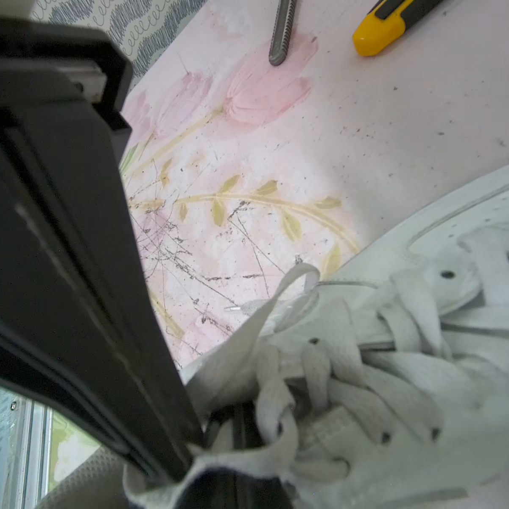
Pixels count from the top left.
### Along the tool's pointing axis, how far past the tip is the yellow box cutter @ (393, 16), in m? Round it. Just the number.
0.19

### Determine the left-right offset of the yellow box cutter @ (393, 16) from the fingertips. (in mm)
116 right

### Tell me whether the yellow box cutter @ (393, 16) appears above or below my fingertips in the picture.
above

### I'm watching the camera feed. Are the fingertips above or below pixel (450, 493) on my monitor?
above

